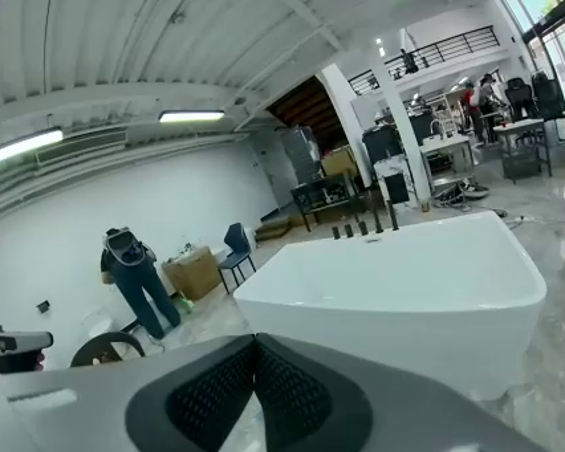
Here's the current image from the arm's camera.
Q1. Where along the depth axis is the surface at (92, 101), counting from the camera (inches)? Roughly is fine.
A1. Roughly 48in

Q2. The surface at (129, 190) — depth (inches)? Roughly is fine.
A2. Roughly 100in

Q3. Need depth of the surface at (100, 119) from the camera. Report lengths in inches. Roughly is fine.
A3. Roughly 67in

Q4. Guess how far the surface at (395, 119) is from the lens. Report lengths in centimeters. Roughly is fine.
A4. Roughly 252cm

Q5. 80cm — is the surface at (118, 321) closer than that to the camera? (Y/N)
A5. N

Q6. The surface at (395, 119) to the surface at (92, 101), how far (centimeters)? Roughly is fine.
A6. Roughly 358cm

